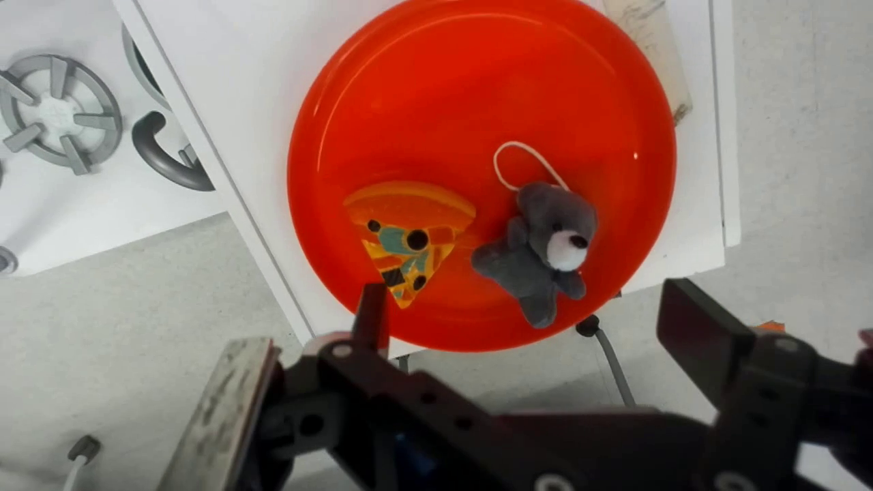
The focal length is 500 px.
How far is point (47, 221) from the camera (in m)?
0.675
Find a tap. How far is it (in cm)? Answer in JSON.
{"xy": [164, 165], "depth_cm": 46.9}
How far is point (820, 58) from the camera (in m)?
0.997
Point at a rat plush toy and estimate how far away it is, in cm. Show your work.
Position in the image: (530, 263)
Opposite edges: (505, 289), (589, 204)
Span in the image = √((589 - 505)² + (289 - 204)²) = 120 px
Real span ≈ 5.8 cm
Depth = focal length × real span / span in the image = 500 × 5.8 / 120 = 24.2 cm
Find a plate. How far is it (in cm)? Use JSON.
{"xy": [470, 95], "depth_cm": 23.6}
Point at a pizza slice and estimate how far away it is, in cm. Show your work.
Position in the image: (409, 226)
Opposite edges: (369, 256), (465, 200)
Span in the image = √((465 - 369)² + (256 - 200)²) = 111 px
Real span ≈ 5.7 cm
Depth = focal length × real span / span in the image = 500 × 5.7 / 111 = 25.7 cm
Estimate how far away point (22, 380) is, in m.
1.370
